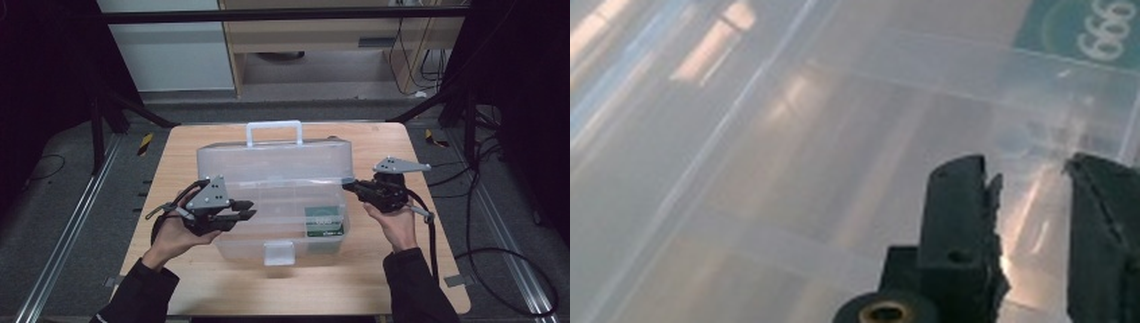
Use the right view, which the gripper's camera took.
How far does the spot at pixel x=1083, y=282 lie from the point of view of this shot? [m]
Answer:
Estimated at 0.091 m.
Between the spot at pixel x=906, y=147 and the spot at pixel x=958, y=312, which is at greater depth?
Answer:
Looks like the spot at pixel x=906, y=147.
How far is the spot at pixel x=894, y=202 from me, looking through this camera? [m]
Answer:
Maybe 0.330 m.
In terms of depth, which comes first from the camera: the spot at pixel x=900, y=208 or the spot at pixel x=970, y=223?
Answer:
The spot at pixel x=970, y=223, I think.
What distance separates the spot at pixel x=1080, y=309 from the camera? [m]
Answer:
Its depth is about 0.092 m.
